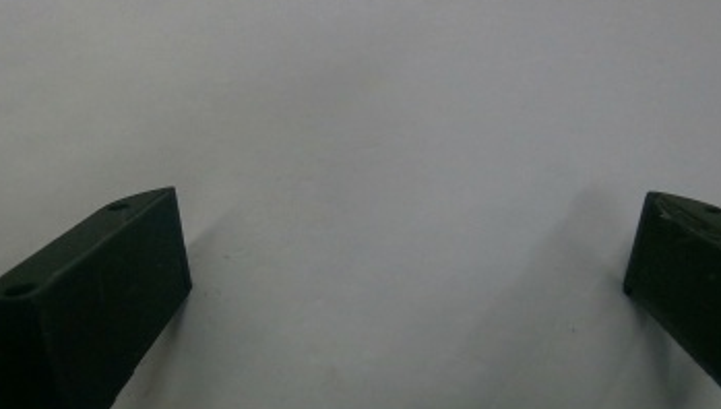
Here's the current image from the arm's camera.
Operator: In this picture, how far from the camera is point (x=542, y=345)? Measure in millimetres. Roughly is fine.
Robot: 90 mm
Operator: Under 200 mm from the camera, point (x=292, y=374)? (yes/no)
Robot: Yes
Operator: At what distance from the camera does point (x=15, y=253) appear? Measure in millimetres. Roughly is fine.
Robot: 100 mm
